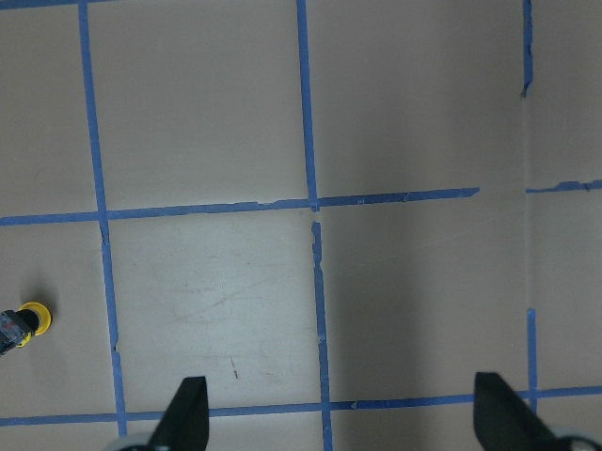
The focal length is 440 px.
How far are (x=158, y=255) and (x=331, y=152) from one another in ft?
0.76

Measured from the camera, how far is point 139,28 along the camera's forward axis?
481 mm

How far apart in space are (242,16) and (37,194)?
1.009 feet

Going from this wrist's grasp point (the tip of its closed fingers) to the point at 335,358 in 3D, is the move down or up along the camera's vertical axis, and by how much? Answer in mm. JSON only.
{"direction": "down", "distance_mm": 96}

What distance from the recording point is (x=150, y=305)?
1.665ft

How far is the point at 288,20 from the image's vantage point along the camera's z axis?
1.570 feet

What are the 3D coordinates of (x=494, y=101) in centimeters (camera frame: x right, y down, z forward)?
(21.1, -14.0, 48.3)

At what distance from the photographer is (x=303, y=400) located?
515 mm

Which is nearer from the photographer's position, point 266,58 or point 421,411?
point 266,58

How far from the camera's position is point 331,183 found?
493mm

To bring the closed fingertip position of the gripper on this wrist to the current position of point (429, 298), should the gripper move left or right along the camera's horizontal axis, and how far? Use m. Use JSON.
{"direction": "right", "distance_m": 0.132}

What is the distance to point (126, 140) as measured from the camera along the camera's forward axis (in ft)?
1.61

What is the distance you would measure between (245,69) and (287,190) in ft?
0.46

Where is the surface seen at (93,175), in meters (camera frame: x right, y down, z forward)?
(-0.239, -0.059, 0.495)

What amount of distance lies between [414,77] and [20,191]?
0.46 metres

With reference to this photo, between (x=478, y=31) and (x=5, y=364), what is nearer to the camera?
(x=478, y=31)

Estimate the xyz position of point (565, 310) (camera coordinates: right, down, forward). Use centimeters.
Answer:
(30.2, 9.6, 50.1)

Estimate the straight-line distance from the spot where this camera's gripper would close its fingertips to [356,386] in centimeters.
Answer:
37.8

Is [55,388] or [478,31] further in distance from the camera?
[55,388]

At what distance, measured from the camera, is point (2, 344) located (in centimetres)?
43.9

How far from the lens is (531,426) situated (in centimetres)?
11.1

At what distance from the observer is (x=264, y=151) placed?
49.1cm

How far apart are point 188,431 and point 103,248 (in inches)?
16.91

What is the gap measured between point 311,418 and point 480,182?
336 mm

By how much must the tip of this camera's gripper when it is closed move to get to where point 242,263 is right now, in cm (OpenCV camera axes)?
(-8.3, -1.6, 34.2)
